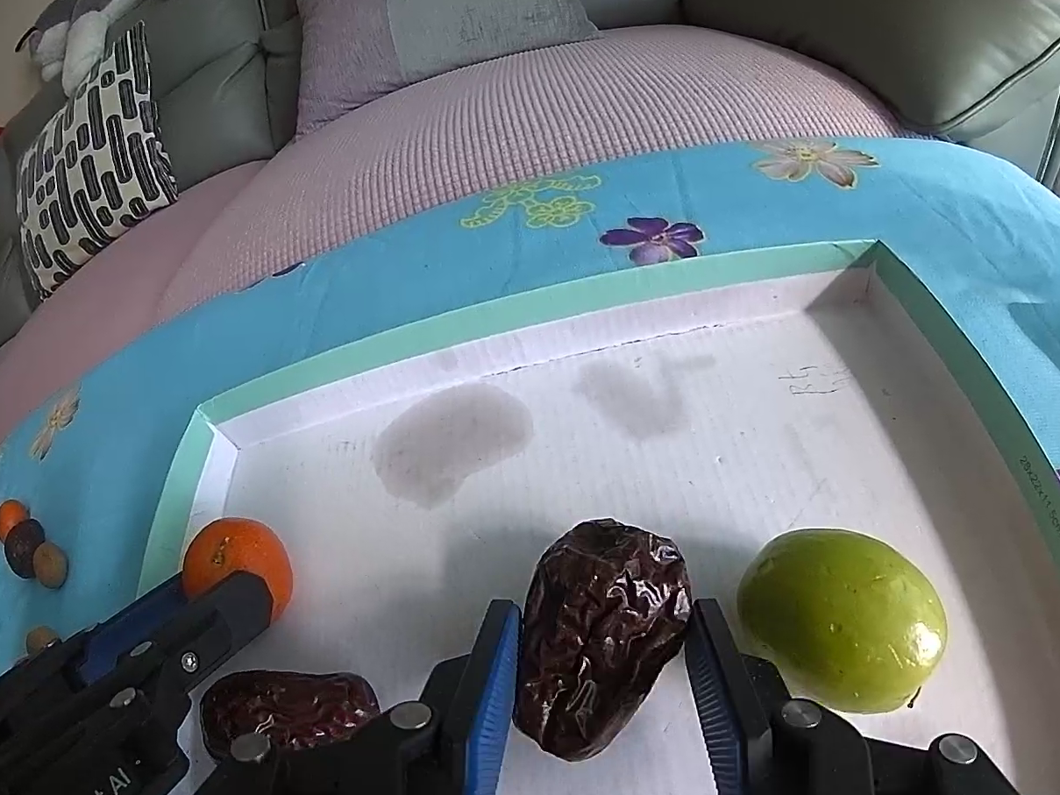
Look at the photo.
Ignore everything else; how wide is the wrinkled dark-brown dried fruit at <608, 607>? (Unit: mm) 32 mm.
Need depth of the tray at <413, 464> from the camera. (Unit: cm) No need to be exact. 18 cm.
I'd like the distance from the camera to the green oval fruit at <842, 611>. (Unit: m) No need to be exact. 0.10 m.
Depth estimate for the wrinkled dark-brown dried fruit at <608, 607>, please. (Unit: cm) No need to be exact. 11 cm.
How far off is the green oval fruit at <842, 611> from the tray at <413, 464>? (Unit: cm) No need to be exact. 14 cm.
